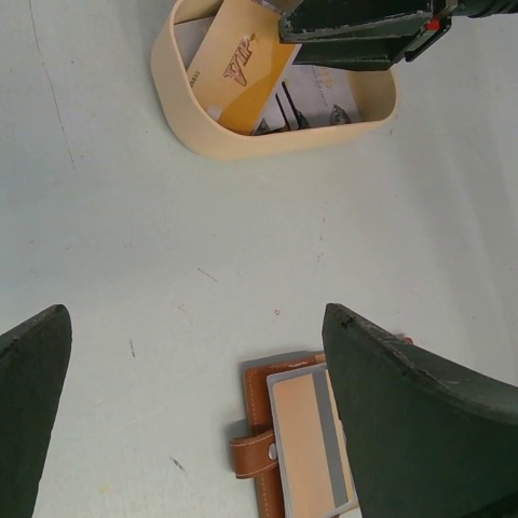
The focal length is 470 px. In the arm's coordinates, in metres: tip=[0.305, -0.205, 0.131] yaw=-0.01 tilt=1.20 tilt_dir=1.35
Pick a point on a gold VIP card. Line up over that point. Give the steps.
Gold VIP card: pixel (239, 71)
Spot straight below the gripper: (94, 345)
Error right in the image ≈ 0.076 m
Error up in the image ≈ 0.176 m
Image right, in the arm's axes = (cos(yaw), sin(yaw)) = (cos(-0.01), sin(-0.01)) = (1.000, -0.010)
Image up, in the arm's axes = (-sin(yaw), cos(yaw)) = (0.010, 1.000)
Move = error right × image right + error up × image up = 0.076 × (1.000, -0.010) + 0.176 × (0.010, 1.000) = (0.078, 0.175) m
New position = tip + move = (0.305, -0.205) + (0.078, 0.175) = (0.383, -0.030) m
Length of the move = √(0.078² + 0.175²) = 0.192 m
Lined up before the move (within 0.02 m)? 0.192 ≥ 0.02, so no
